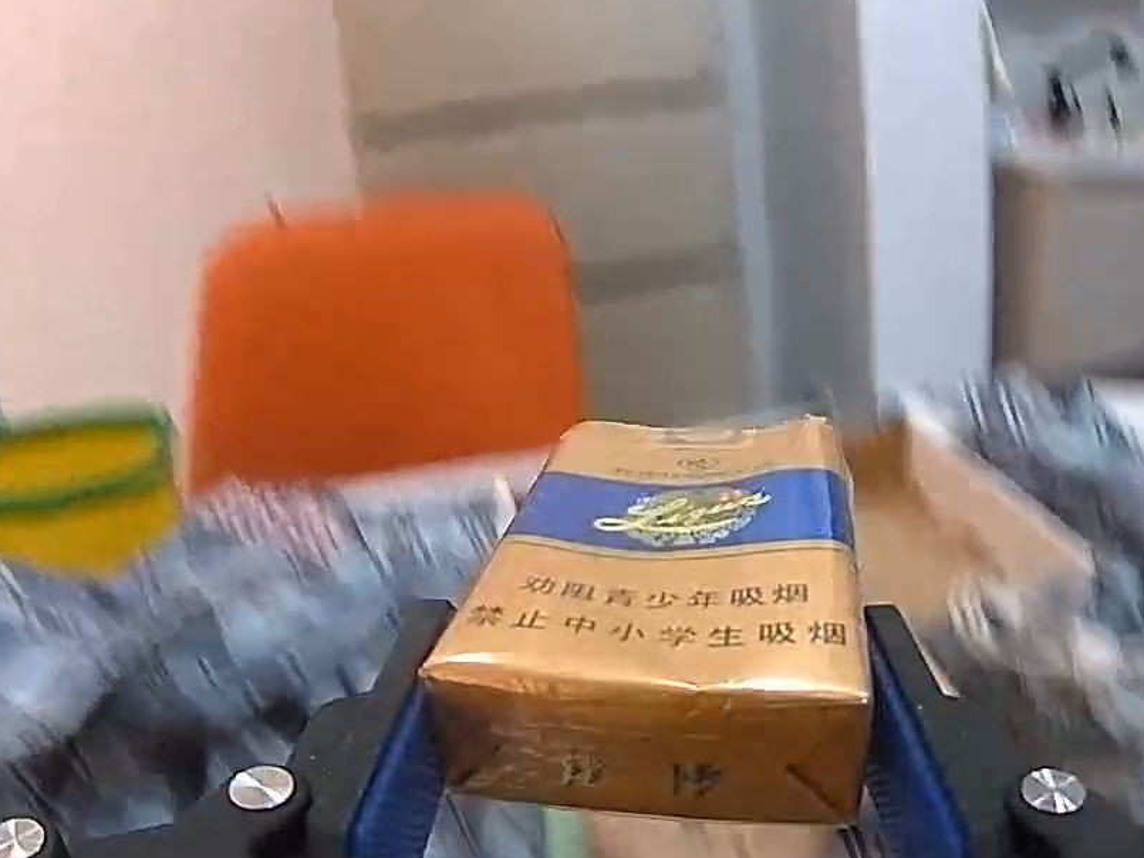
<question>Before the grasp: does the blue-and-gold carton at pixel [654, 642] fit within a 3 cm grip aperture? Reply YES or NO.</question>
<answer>NO.</answer>
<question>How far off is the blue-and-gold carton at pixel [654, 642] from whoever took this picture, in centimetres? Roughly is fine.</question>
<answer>10</answer>
